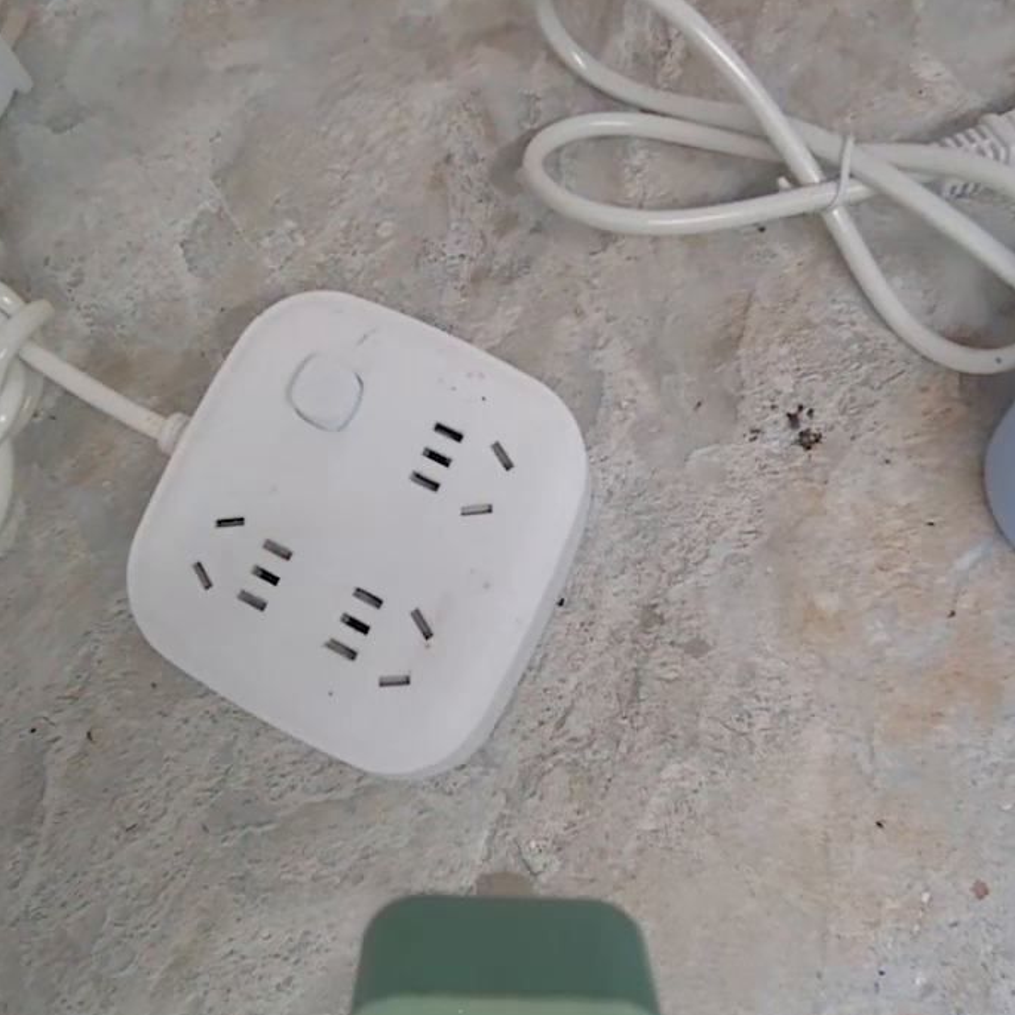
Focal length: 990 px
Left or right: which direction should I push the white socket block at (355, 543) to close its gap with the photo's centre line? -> Right
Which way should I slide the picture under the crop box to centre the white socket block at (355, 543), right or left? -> Right
